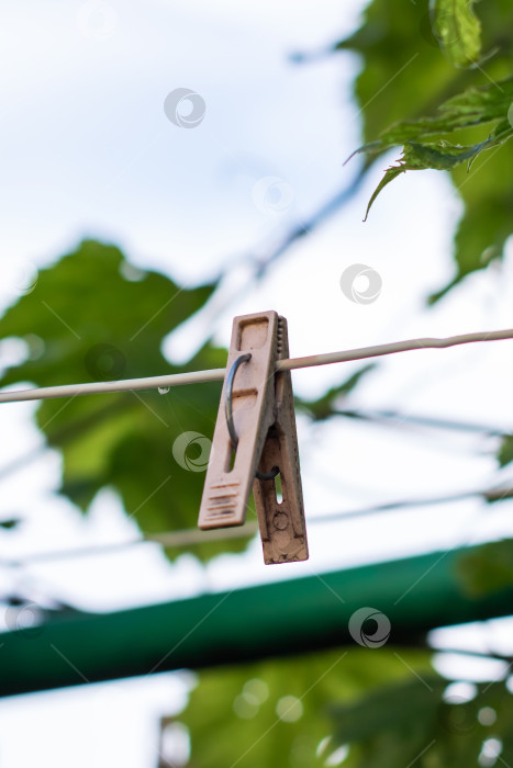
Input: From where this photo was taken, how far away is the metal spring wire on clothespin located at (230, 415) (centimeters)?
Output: 39.8 centimeters
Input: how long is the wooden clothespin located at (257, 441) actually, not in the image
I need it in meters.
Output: 0.072 meters
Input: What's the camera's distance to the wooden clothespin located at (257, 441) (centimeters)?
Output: 39.2 centimeters
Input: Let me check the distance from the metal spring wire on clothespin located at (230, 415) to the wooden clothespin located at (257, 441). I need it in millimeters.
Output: 12 millimeters
